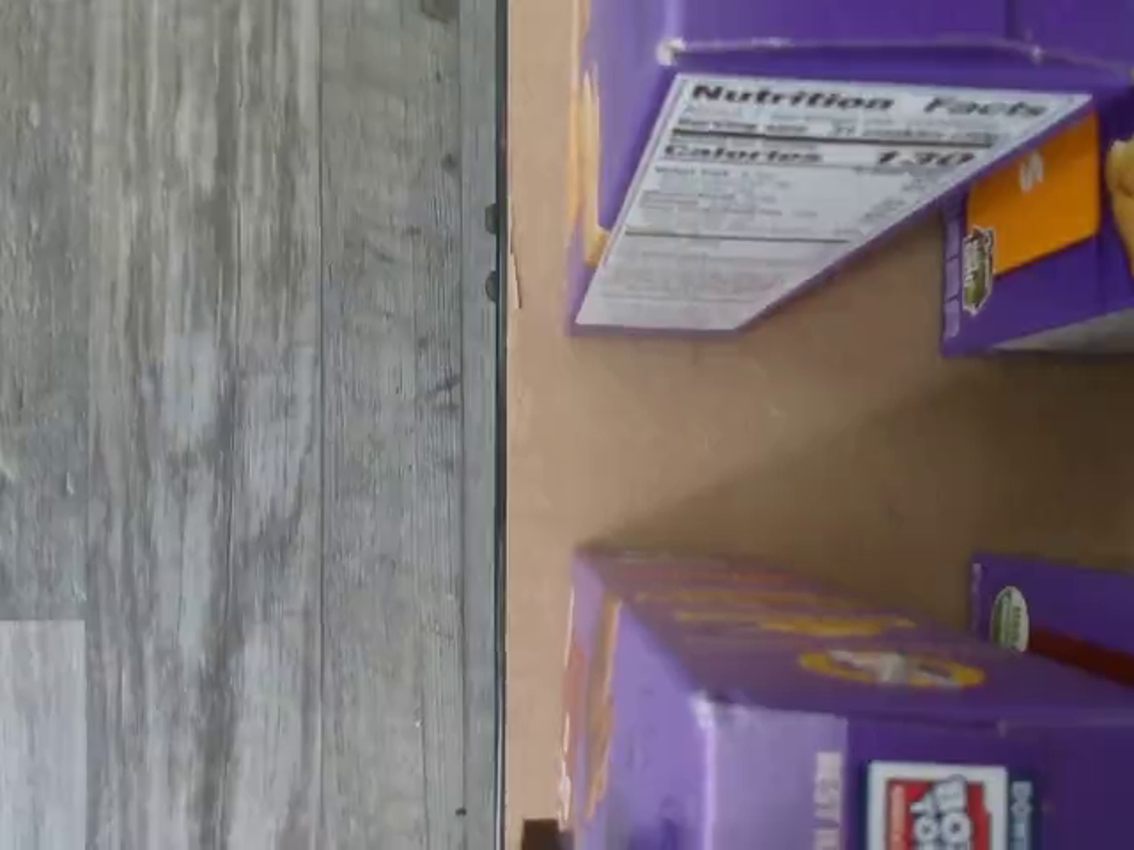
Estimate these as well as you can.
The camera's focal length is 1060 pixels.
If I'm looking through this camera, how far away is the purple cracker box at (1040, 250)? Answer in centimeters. 24.5
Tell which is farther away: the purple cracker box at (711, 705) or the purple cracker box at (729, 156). purple cracker box at (729, 156)
